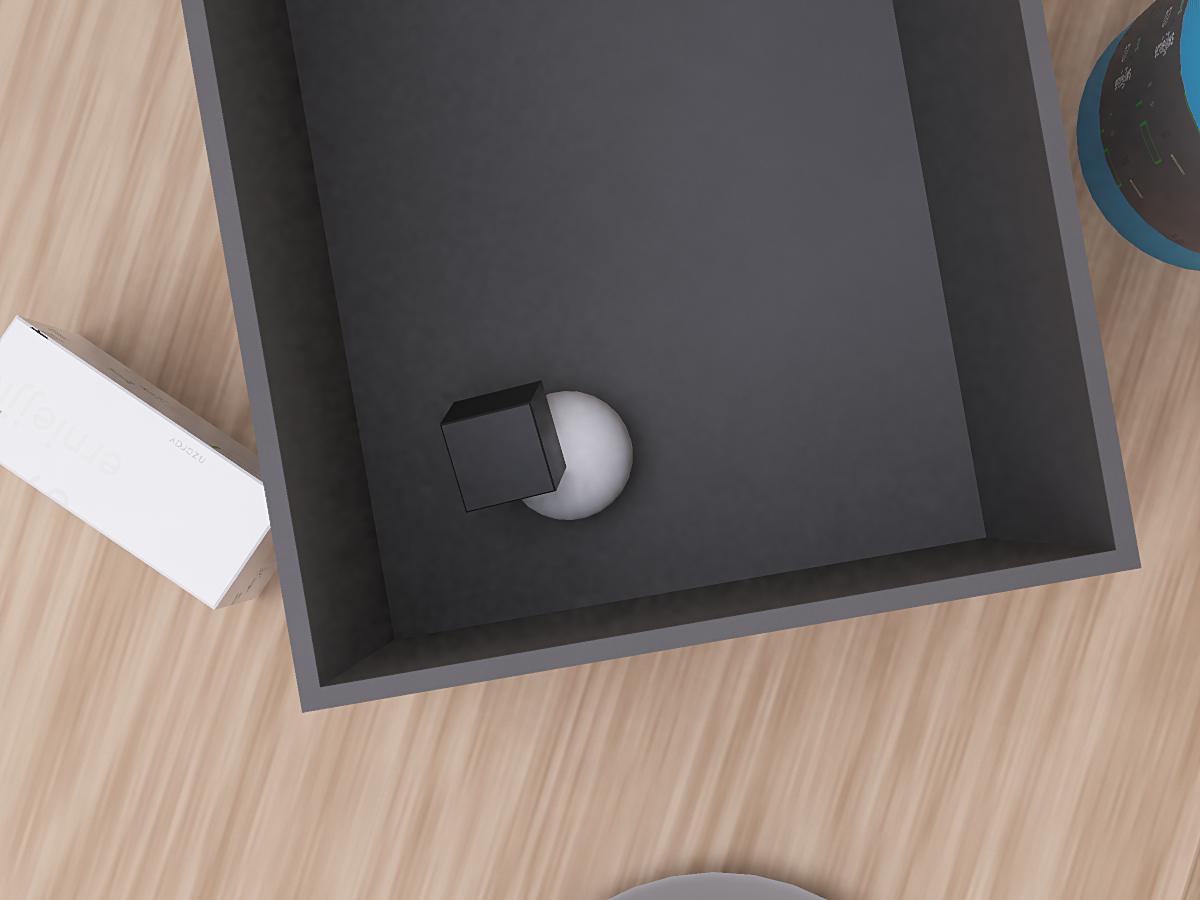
distance from the ball at [586, 457] to the cube at [503, 446] is roughly 0.04 m
The cube at [503, 446] measures 0.03 m across.
From the viewpoint of this photo, the cube at [503, 446] is 0.78 m away.
